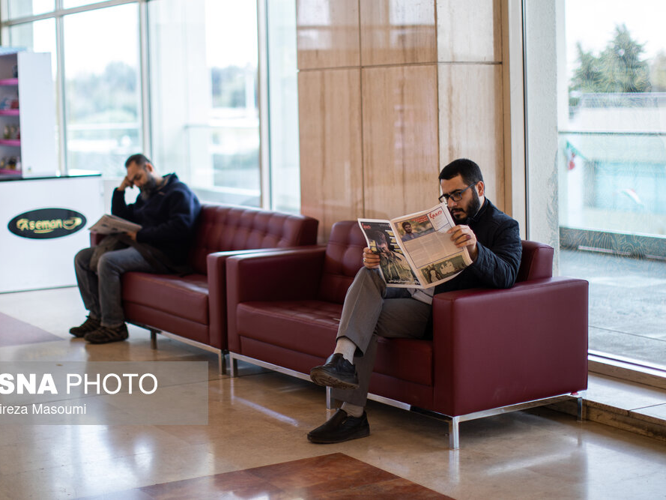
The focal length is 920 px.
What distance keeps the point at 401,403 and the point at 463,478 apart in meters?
0.62

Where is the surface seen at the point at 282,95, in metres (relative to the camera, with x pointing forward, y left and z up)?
(7.41, 0.40, 1.24)

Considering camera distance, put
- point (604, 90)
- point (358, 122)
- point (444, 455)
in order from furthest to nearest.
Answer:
point (358, 122) → point (604, 90) → point (444, 455)

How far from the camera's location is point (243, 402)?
4815 mm

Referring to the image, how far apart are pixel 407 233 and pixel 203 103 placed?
529 centimetres

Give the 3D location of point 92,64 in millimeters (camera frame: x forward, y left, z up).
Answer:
(10894, 2856, 2207)

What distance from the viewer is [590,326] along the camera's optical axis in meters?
5.12

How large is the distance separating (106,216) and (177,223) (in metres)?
0.48

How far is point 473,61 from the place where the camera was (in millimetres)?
5307

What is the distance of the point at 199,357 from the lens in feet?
19.3

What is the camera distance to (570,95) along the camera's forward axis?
16.8 feet

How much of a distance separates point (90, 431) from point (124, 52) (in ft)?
21.8

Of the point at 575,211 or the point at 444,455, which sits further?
the point at 575,211

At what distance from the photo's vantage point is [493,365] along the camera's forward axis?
4052mm

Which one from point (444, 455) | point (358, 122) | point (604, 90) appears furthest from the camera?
point (358, 122)

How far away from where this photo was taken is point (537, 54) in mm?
5265

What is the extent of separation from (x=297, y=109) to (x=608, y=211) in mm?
3031

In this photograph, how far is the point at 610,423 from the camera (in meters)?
4.34

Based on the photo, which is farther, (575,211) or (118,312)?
(118,312)

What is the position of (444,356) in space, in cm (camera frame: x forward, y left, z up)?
(396, -48, -46)

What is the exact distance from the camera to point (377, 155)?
18.6ft

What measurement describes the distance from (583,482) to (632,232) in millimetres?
1665

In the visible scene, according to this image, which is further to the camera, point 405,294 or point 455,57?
point 455,57
